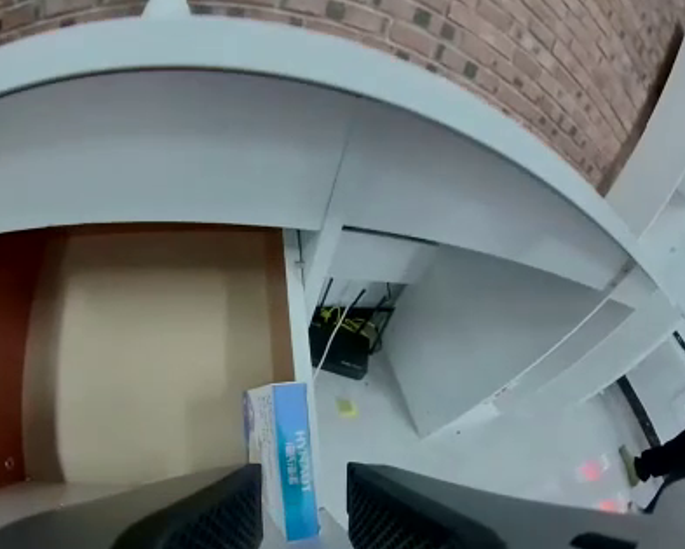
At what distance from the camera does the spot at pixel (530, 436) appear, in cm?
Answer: Approx. 93.4cm.
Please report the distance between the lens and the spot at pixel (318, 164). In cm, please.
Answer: Approx. 13.7cm.
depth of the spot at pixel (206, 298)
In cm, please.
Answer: Approx. 26.5cm.
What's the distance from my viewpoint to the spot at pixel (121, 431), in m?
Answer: Approx. 0.170m.
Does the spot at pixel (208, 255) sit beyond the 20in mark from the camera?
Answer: No.
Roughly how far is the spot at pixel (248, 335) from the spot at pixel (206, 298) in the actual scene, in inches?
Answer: Approx. 2.5in.
